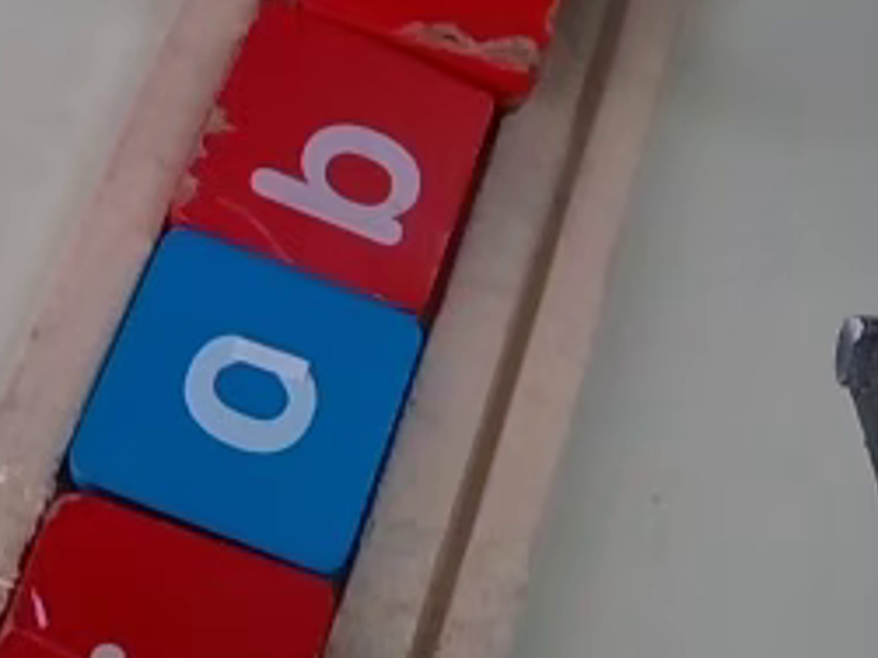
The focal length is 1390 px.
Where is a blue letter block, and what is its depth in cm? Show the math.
Pixel: (253, 383)
Edge pixels: (110, 350), (386, 449)
Apparent size = √((386 − 110)² + (449 − 350)²) = 293 px
Real size ≈ 3.1 cm
Distance = focal length × real size ÷ apparent size = 1390 × 3.1 ÷ 293 = 14.7 cm
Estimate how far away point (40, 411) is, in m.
0.15
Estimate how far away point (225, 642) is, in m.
0.14
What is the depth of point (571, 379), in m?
0.16
